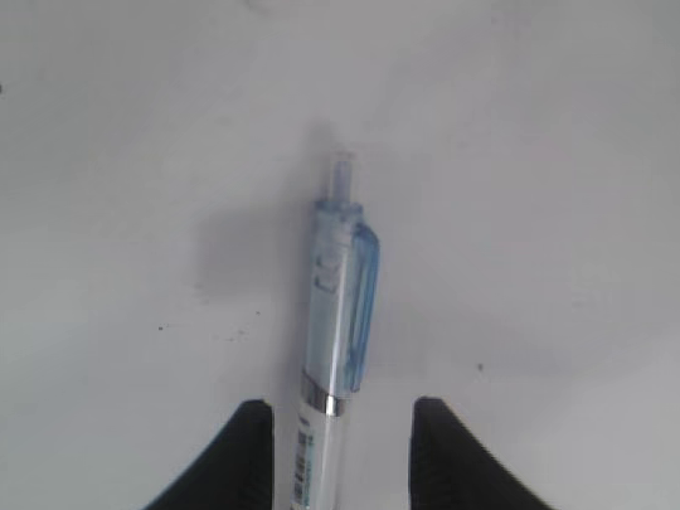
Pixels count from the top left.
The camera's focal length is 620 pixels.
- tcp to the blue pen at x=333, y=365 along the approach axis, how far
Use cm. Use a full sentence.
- The forward offset of the blue pen at x=333, y=365 from the gripper's fingertips along the approach axis is 2.9 cm.
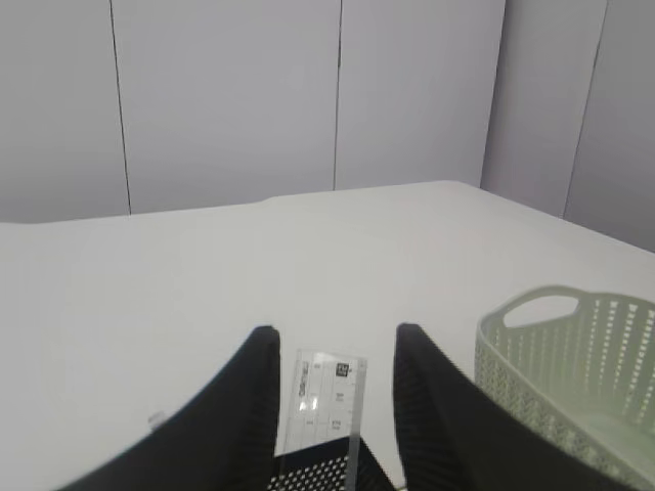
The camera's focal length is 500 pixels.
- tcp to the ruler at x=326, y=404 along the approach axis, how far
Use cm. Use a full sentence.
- The forward offset of the ruler at x=326, y=404 from the gripper's fingertips along the approach axis is 5.4 cm.
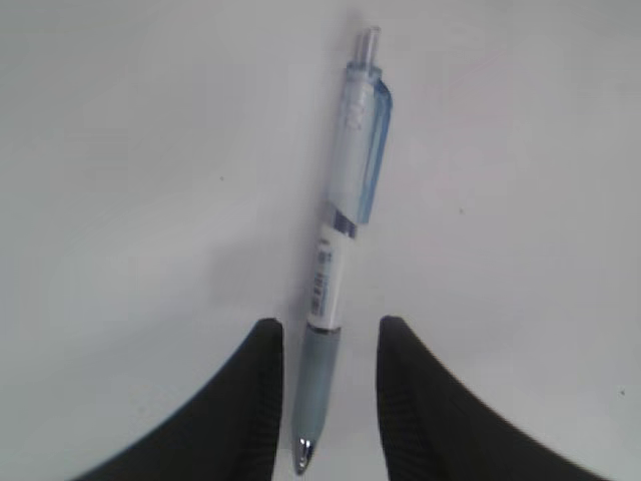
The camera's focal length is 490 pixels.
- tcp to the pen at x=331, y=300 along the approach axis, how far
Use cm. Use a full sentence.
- The forward offset of the pen at x=331, y=300 from the gripper's fingertips along the approach axis is 3.6 cm.
